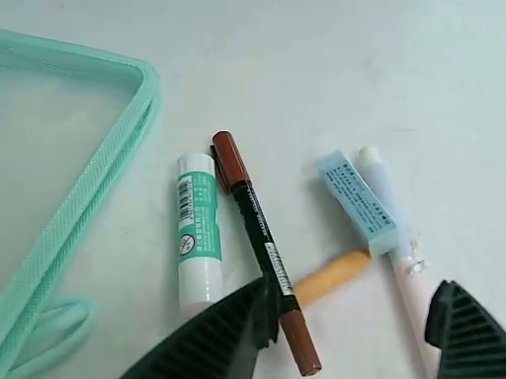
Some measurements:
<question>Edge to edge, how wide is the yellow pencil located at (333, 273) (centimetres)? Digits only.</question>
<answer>1</answer>
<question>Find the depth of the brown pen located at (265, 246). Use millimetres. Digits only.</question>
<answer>194</answer>
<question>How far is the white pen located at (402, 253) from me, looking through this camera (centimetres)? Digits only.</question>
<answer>20</answer>
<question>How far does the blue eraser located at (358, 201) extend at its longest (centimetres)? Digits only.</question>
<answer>5</answer>
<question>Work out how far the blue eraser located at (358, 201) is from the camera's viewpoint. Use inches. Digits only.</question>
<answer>8</answer>
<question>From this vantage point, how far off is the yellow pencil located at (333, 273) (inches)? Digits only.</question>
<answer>8</answer>
